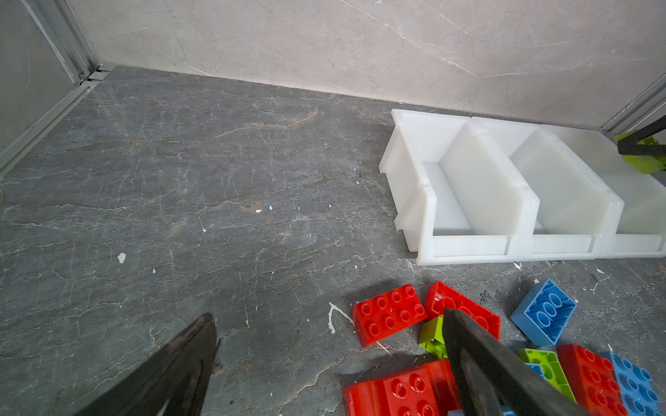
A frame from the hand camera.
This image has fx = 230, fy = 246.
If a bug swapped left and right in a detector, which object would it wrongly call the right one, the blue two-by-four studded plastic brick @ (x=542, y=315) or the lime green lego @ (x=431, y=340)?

the lime green lego

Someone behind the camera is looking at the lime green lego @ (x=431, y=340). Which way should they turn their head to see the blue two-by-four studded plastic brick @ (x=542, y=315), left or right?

right

